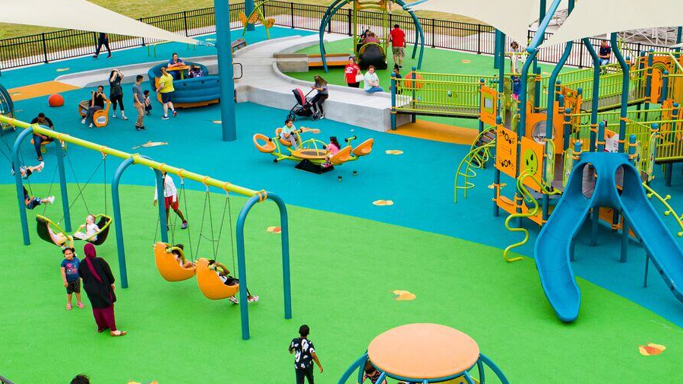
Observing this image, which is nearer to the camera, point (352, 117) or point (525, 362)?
point (525, 362)

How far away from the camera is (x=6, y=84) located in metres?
31.0

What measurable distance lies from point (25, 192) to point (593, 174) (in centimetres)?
1040

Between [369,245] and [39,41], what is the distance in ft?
70.1

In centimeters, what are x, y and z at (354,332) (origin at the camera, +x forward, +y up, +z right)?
(1440, -208, 20)

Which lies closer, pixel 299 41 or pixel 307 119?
pixel 307 119

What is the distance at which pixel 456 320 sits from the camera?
48.1 feet

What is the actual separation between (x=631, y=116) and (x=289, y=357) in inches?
432

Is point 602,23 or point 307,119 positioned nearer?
point 602,23

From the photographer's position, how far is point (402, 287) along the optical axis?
629 inches

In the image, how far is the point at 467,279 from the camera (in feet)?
53.3

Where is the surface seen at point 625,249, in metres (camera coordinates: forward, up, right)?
(17.04, -1.03, 5.06)

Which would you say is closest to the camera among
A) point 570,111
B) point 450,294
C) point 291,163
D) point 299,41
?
point 450,294

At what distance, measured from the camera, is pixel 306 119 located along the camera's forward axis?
2716cm

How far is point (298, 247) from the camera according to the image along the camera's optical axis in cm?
1777

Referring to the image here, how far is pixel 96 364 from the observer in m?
13.7

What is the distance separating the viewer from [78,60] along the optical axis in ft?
115

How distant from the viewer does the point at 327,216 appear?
64.0 ft

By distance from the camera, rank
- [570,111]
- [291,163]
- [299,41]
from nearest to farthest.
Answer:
[570,111]
[291,163]
[299,41]

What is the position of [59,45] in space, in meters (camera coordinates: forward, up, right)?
(36.84, 5.41, -10.37)

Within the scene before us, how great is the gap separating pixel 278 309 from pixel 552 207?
19.8 ft

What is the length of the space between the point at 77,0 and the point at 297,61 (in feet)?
31.8

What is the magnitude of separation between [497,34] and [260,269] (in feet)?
29.9
